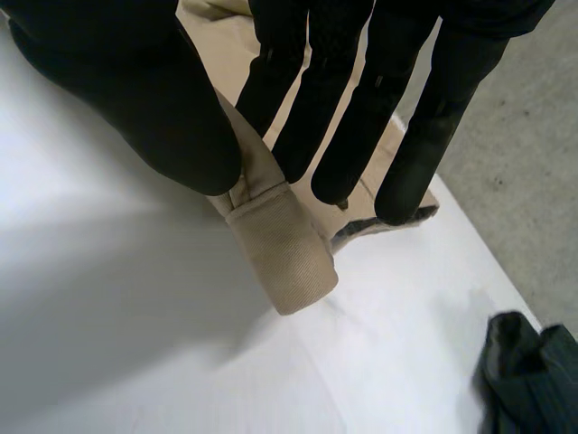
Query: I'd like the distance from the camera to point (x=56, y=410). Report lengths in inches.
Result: 4.9
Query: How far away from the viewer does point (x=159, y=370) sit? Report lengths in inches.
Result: 6.0
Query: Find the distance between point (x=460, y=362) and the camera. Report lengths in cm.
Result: 32.9
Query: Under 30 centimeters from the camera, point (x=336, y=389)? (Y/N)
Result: Y
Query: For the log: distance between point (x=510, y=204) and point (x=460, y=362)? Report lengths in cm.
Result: 38.9
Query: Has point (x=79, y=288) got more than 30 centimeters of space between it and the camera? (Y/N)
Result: N
